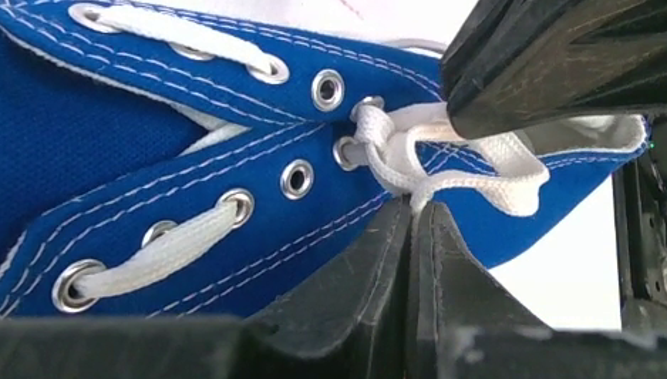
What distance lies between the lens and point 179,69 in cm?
12.4

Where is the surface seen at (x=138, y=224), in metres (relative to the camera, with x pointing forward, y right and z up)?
(0.126, -0.036, -0.006)

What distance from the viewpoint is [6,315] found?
11.0cm

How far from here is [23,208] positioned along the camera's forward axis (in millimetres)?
113

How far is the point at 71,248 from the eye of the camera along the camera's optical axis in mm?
117

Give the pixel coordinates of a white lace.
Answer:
(455,165)

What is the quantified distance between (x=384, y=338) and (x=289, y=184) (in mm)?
69

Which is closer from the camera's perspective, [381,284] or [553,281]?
[381,284]

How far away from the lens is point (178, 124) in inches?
5.26

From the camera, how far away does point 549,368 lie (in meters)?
0.03

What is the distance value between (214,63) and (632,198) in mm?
310

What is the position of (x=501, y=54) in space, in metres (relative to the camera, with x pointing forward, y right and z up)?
(0.117, 0.033, 0.026)

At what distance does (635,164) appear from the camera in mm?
363

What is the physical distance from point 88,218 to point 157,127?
0.02 m

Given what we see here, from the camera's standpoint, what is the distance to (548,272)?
28.3 centimetres

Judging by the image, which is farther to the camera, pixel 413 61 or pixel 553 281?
pixel 553 281

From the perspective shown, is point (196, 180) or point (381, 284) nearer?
point (381, 284)

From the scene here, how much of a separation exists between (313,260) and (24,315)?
64 mm
